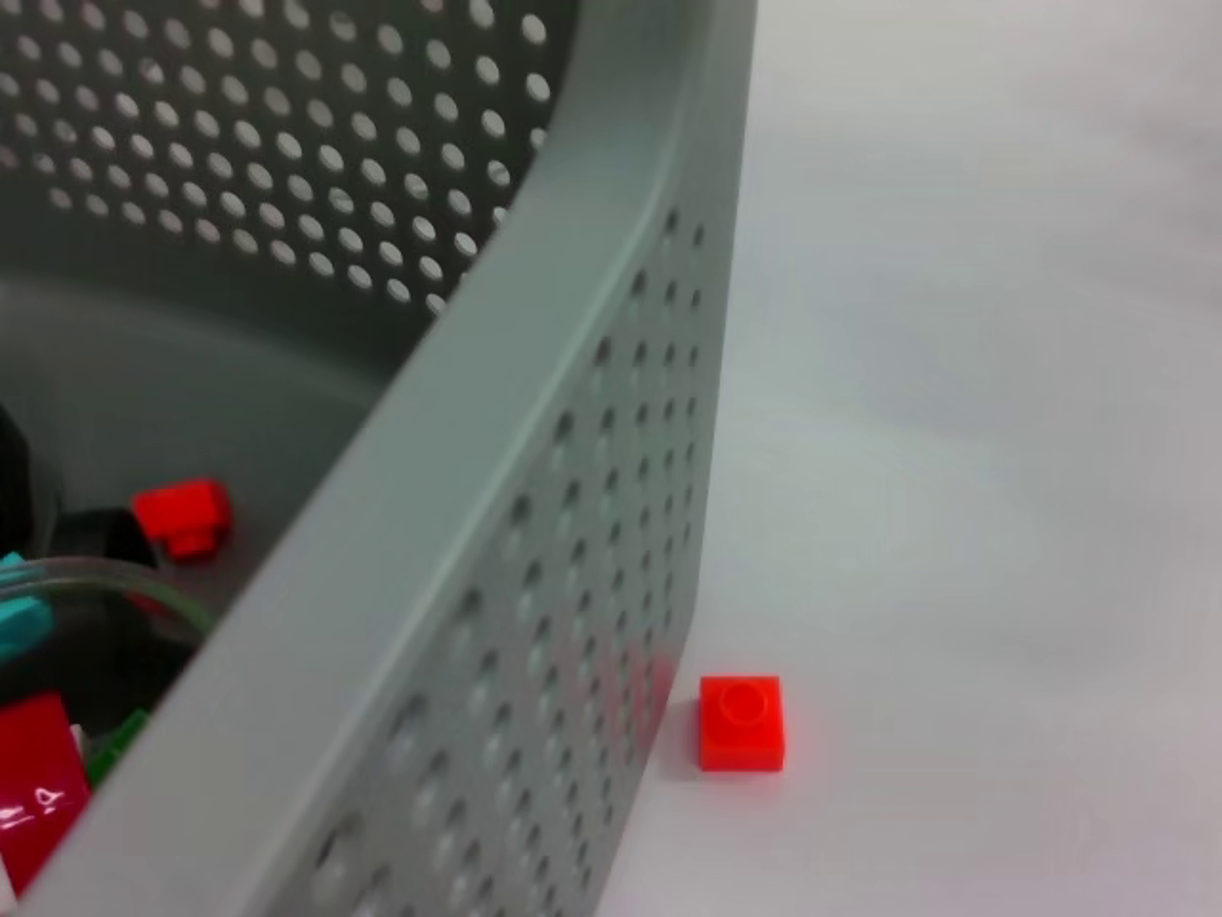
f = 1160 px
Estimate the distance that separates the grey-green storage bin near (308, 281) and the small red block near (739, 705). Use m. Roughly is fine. 0.14
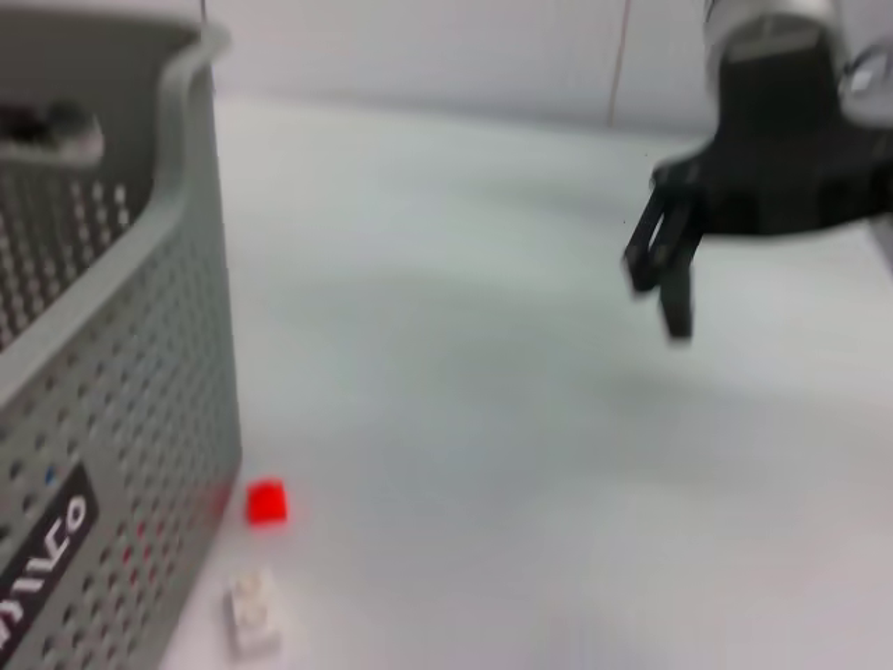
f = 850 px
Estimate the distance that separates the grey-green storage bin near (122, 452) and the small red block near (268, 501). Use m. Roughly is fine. 0.12
